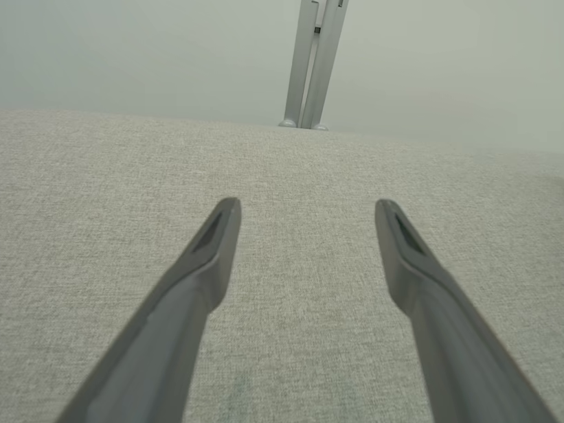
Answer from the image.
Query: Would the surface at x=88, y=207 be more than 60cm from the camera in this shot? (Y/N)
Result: N
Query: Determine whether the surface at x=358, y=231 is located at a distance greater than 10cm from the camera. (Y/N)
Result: Y
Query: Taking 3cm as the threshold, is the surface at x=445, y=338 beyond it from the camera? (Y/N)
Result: Y
